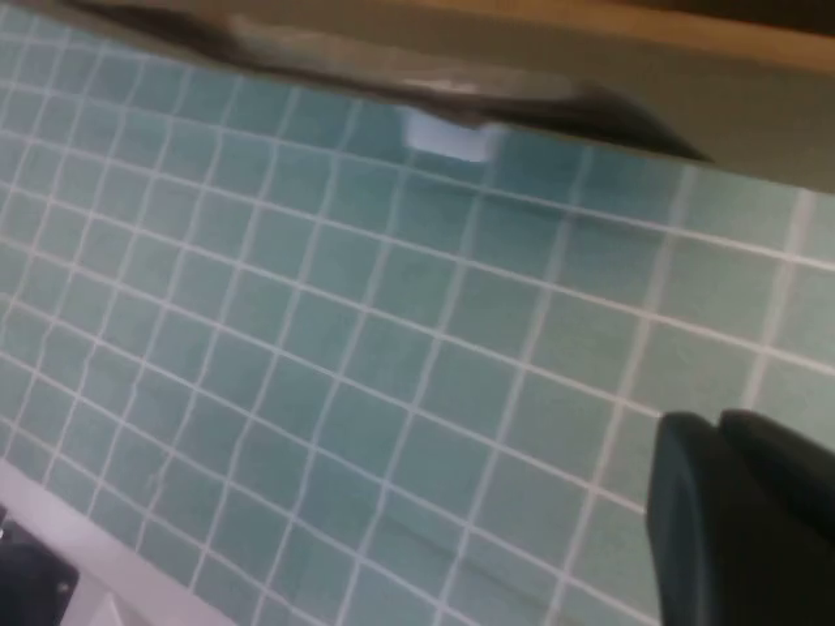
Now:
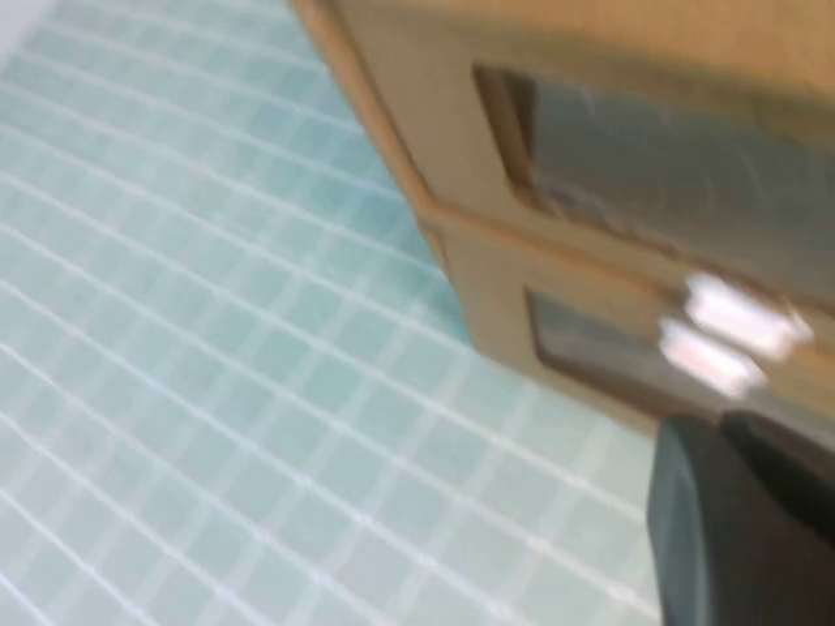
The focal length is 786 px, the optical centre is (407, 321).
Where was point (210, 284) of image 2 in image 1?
out of view
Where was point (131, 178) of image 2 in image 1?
out of view
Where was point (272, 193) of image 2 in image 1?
out of view
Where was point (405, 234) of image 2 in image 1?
out of view
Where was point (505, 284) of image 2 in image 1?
out of view
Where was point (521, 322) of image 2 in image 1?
out of view
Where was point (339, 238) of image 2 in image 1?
out of view
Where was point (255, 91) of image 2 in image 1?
out of view
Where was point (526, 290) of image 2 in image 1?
out of view
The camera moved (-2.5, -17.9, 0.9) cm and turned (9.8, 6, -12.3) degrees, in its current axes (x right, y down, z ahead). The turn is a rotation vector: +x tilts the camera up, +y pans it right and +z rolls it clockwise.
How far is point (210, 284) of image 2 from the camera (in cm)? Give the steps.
Same point in image 1: out of view, so can't triangulate
Depth ≈ 58.3 cm
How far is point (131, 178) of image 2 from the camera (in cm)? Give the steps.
Same point in image 1: out of view, so can't triangulate
Depth ≈ 66.5 cm
